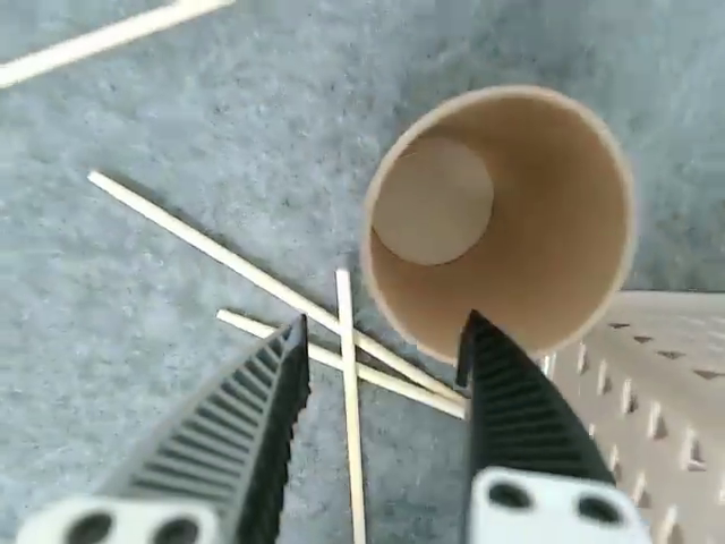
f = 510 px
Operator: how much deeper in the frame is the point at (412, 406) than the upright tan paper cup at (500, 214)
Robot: About 0.031 m
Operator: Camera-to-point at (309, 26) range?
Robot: About 0.177 m
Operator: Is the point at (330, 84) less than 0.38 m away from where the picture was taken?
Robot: Yes
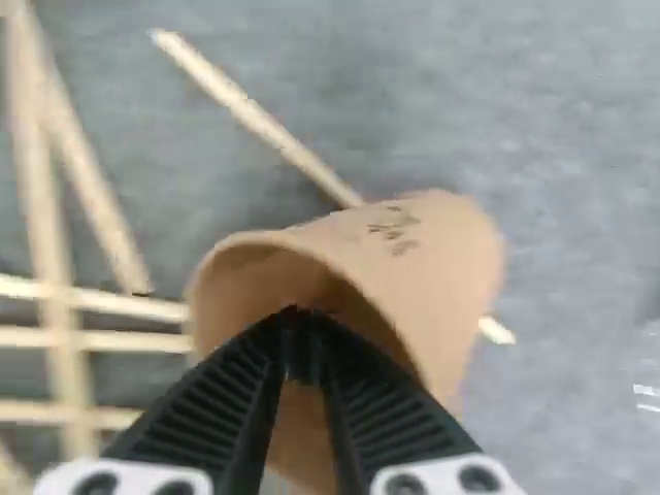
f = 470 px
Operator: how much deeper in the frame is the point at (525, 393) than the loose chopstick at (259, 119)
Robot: About 0.053 m
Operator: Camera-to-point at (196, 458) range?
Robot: About 0.080 m
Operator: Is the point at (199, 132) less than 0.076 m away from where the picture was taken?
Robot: No
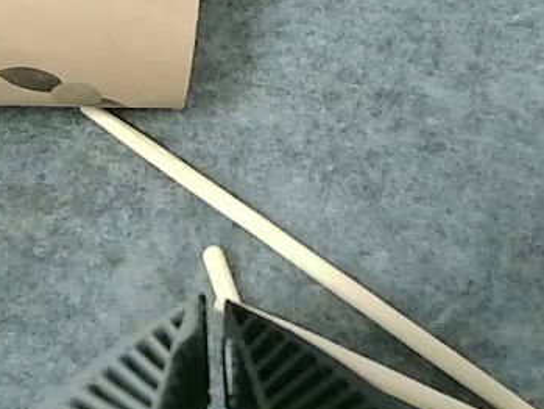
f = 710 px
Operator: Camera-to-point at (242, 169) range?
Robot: About 0.177 m
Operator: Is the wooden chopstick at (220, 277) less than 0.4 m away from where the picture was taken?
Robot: Yes
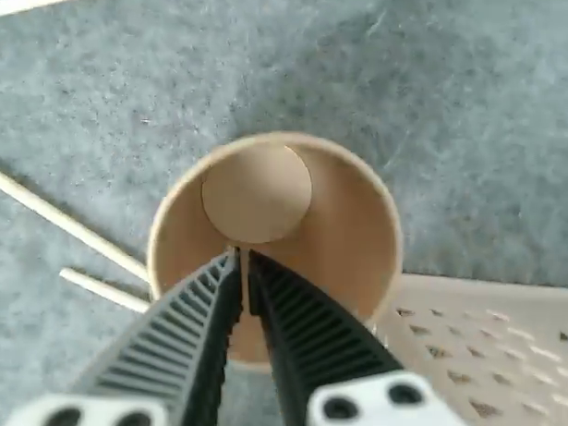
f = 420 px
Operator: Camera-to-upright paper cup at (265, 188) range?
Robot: About 0.192 m
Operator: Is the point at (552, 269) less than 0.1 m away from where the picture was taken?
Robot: No
